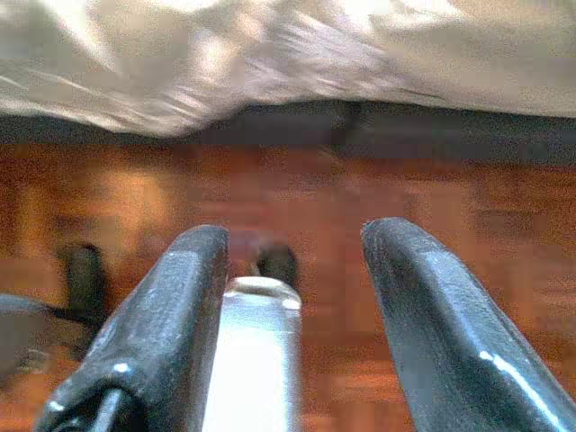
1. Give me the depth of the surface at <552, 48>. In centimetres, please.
That's 31.2 centimetres.
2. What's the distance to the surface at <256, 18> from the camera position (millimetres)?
280 millimetres from the camera.
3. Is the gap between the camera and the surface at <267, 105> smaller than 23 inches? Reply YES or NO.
YES
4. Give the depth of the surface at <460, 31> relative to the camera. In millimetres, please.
297 millimetres or so.
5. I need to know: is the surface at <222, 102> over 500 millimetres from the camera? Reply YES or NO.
NO
